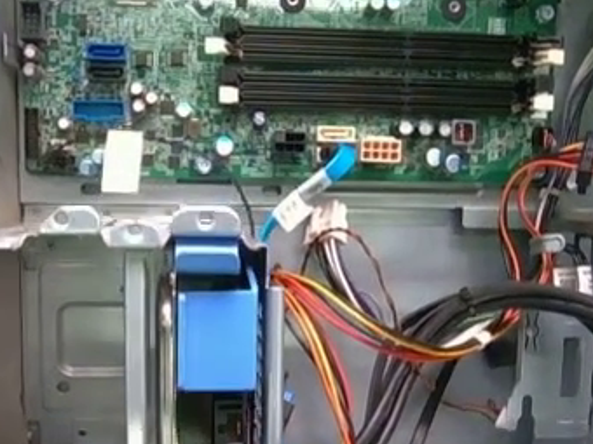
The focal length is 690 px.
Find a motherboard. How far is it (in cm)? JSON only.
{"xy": [239, 4], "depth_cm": 30.9}
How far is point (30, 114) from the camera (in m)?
0.301
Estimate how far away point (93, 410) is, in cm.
33.8
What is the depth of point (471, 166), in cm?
32.7
